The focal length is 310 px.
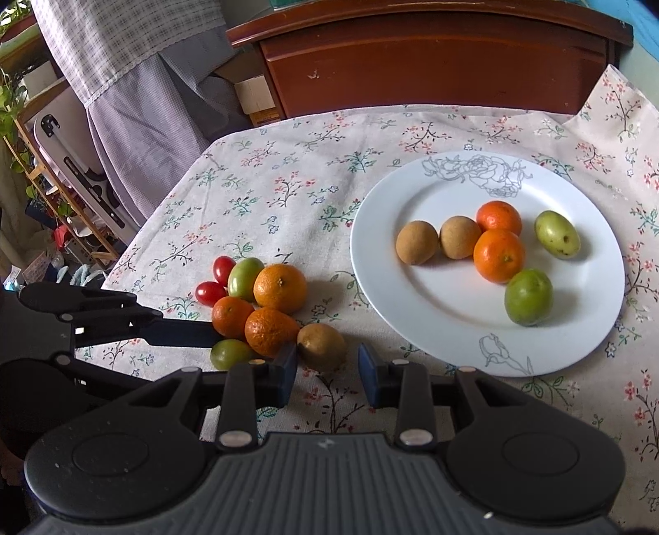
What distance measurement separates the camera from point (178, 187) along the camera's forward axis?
1.223ft

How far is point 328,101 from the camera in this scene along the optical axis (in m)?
0.354

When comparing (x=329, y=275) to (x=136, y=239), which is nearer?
(x=329, y=275)

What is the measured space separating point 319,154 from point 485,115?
208 mm

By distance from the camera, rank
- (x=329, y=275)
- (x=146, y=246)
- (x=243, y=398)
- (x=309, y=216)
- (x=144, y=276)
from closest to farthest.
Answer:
(x=243, y=398), (x=329, y=275), (x=309, y=216), (x=144, y=276), (x=146, y=246)

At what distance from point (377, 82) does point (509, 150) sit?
0.179m

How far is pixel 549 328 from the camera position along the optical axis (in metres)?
0.139

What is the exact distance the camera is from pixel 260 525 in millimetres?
35

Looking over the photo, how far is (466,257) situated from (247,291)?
0.147 metres

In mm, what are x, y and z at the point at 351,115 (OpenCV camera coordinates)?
(34, -207, 354)

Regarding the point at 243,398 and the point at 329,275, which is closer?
the point at 243,398

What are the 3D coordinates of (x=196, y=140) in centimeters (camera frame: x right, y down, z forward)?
(-24.9, -26.3, 51.3)

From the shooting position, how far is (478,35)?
220mm

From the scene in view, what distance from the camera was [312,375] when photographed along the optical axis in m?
0.173

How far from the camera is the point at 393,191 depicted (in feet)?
0.772

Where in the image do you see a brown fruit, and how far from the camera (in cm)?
(322, 345), 13.9 cm

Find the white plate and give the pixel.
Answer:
(412, 313)

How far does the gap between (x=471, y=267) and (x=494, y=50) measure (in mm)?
261

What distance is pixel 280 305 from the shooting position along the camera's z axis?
18.8 centimetres
